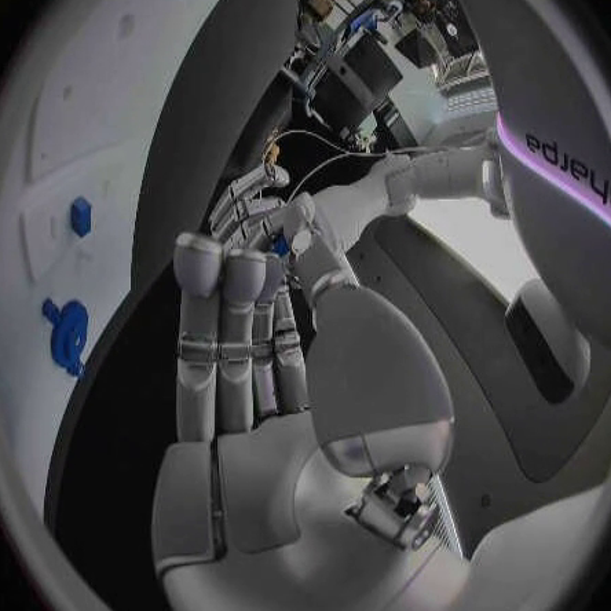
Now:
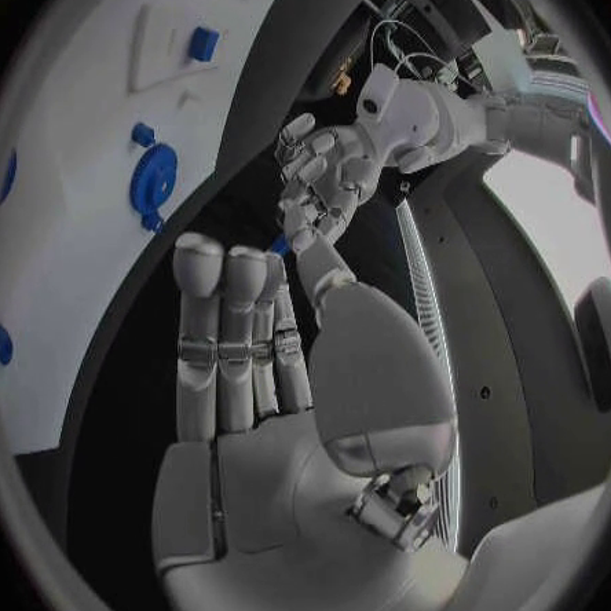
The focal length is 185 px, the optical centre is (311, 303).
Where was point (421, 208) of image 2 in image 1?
[356, 255]
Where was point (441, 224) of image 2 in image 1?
[375, 265]
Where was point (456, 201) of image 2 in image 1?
[386, 239]
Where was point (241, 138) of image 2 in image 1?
[156, 247]
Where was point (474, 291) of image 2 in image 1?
[416, 317]
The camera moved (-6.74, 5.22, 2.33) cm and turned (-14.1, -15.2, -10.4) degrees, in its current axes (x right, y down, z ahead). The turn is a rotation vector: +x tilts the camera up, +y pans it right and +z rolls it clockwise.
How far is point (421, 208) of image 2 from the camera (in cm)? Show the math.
In image 1: (356, 255)
Lens distortion: too large to triangulate
Depth ≈ 219.8 cm
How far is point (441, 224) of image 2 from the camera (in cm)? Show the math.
In image 1: (375, 265)
Lens distortion: too large to triangulate
Depth ≈ 183.8 cm
